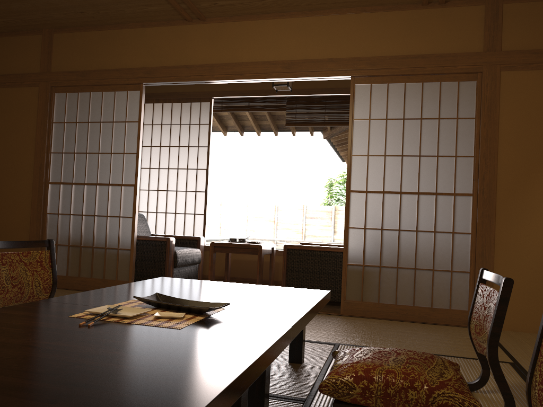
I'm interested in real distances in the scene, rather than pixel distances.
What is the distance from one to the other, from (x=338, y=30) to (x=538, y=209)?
81.9 inches

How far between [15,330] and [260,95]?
4828 millimetres

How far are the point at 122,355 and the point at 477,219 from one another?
3085 millimetres

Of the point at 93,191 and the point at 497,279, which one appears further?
the point at 93,191

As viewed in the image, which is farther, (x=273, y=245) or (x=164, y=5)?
(x=273, y=245)

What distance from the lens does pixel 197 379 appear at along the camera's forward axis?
3.23 ft

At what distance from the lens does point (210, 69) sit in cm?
413

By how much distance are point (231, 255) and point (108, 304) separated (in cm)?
401

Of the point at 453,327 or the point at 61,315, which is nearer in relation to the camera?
the point at 61,315

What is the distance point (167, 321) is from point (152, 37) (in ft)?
11.4

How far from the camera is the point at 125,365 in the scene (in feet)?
3.46

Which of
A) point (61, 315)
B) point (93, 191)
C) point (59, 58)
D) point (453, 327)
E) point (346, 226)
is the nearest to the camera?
point (61, 315)

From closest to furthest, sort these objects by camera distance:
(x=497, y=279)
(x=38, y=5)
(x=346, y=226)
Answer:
1. (x=497, y=279)
2. (x=346, y=226)
3. (x=38, y=5)

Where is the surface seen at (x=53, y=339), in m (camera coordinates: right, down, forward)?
(-0.58, 0.34, 1.24)

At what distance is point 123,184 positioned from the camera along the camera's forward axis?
4.34m

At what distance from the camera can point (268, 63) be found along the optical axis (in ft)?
13.1

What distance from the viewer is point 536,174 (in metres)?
3.46

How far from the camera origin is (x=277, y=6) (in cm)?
388

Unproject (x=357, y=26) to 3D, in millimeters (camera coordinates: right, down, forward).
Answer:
(698, -1523, 3834)

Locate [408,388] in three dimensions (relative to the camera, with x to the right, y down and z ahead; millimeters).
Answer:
(492, 630, 1688)

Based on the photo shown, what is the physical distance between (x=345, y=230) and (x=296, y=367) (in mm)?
1691

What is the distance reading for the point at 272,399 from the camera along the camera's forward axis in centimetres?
186

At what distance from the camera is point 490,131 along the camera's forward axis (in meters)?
3.54
